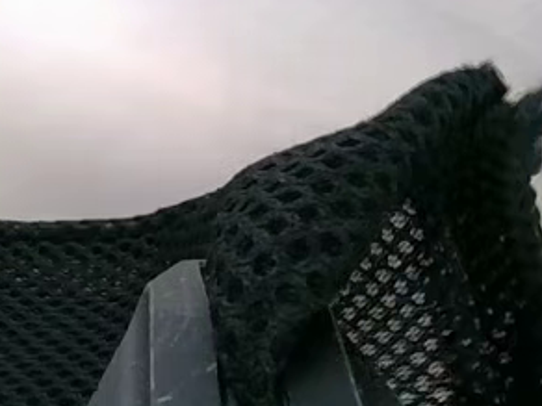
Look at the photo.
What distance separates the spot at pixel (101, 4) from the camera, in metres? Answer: 0.186 metres or so.
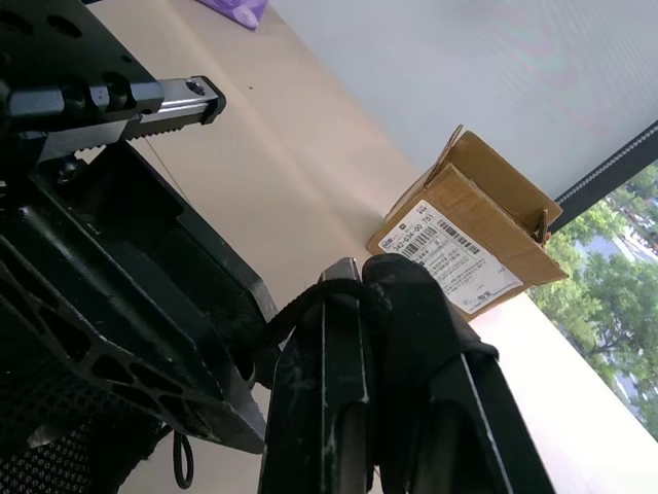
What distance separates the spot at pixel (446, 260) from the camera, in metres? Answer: 0.343 metres or so.
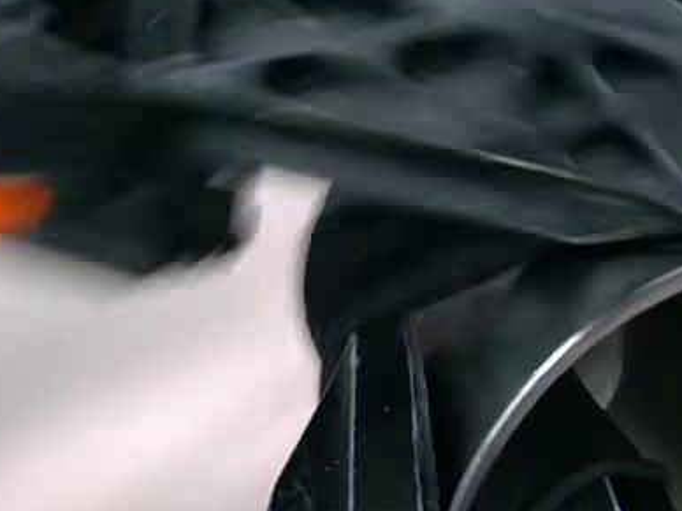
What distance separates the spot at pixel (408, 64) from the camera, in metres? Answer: 0.069 metres or so.
